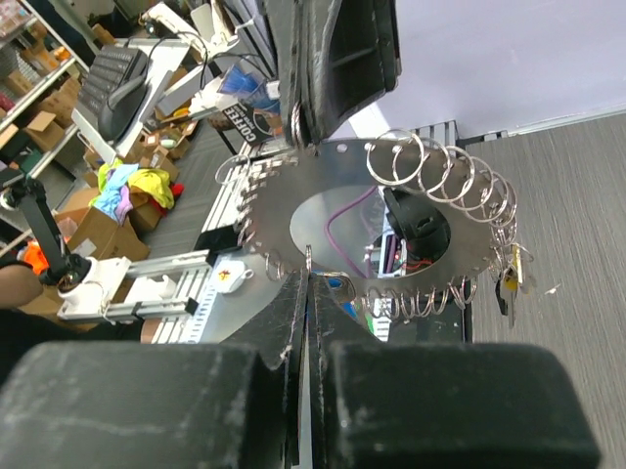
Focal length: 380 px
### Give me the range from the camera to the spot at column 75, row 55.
approximately 372 centimeters

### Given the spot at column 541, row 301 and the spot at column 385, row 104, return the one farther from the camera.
the spot at column 385, row 104

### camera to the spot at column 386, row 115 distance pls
approximately 81 centimeters

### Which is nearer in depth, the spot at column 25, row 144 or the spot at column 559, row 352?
the spot at column 559, row 352

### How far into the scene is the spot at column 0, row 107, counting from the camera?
approximately 312 centimeters

